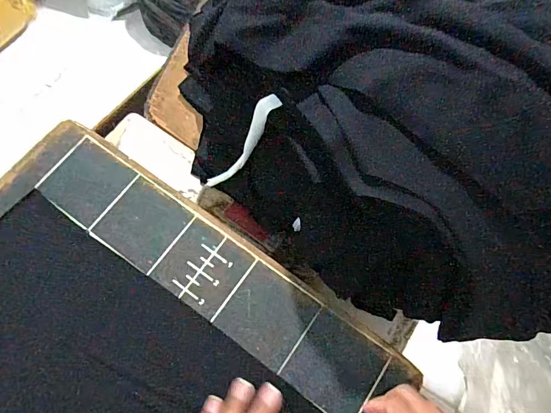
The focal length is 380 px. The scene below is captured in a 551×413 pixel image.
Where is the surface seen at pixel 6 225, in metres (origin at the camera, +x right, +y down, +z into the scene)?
(-0.352, 0.025, 0.503)

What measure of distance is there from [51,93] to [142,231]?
148.0 centimetres

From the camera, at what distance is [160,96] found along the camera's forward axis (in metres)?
0.69

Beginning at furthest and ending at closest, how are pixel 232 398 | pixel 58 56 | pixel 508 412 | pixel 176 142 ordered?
1. pixel 58 56
2. pixel 508 412
3. pixel 176 142
4. pixel 232 398

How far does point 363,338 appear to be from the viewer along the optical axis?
46.1 cm

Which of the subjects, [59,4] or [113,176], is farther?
[59,4]

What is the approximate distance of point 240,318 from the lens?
18.33 inches

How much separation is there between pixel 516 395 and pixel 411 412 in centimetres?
116.3

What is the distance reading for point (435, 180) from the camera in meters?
0.44

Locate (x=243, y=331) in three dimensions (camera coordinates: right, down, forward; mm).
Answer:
(-39, 153, 461)

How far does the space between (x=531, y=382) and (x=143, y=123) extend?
1.30 metres

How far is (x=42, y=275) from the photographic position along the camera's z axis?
0.52 meters

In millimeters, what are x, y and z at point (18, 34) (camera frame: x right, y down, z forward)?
(-1173, -788, 1752)

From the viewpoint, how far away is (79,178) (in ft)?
1.70

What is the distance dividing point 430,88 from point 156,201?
0.36 metres

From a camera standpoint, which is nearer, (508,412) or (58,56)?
(508,412)

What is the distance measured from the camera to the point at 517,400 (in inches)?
48.56

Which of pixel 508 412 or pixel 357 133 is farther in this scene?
pixel 508 412

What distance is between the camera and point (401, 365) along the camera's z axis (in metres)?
0.45

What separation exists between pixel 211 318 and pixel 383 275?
22.8 centimetres

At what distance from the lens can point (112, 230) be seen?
501 millimetres

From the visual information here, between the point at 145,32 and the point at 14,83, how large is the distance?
0.60 meters

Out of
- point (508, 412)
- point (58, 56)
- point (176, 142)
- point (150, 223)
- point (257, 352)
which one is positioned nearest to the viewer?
point (257, 352)
